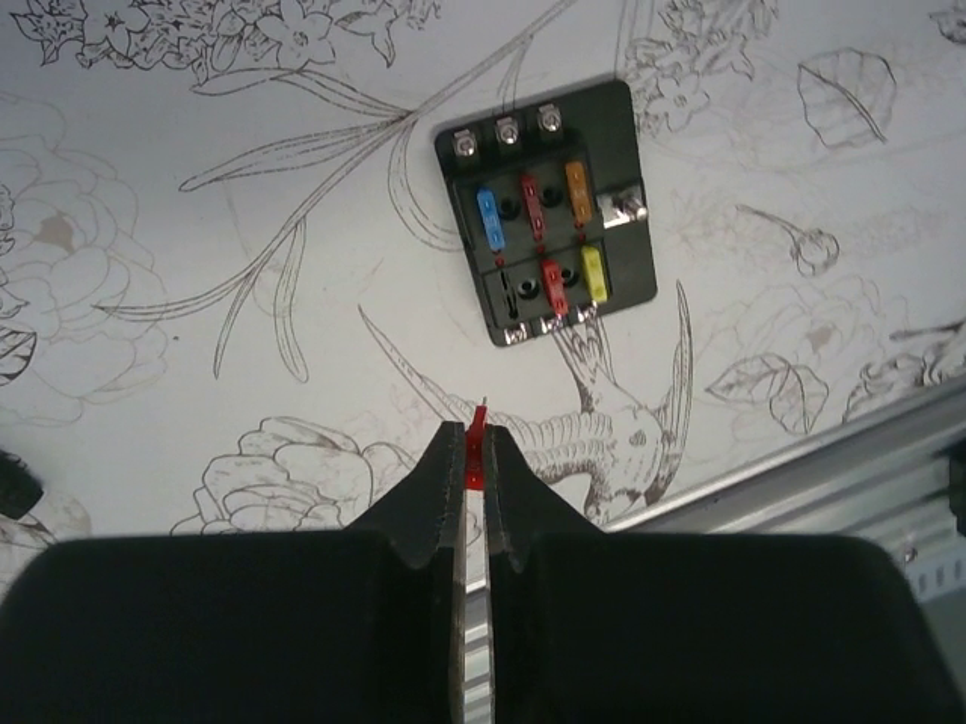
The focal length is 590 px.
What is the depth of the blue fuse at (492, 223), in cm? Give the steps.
Real size ≈ 2.1 cm
Opposite edges: (482, 187), (500, 251)
Size in the image = √((500 − 482)² + (251 − 187)²) = 66 px
Distance = focal length × real size ÷ size in the image = 590 × 2.1 ÷ 66 = 18.8 cm
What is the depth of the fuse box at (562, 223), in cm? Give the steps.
Real size ≈ 8.0 cm
Opposite edges: (528, 106), (589, 314)
Size in the image = √((589 − 528)² + (314 − 106)²) = 217 px
Distance = focal length × real size ÷ size in the image = 590 × 8.0 ÷ 217 = 21.8 cm
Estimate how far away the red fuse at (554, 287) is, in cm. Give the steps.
Real size ≈ 2.0 cm
Opposite edges: (548, 260), (561, 316)
Size in the image = √((561 − 548)² + (316 − 260)²) = 57 px
Distance = focal length × real size ÷ size in the image = 590 × 2.0 ÷ 57 = 20.7 cm
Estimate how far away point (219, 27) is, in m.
0.18
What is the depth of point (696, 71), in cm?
20.8
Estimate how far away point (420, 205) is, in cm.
21.5
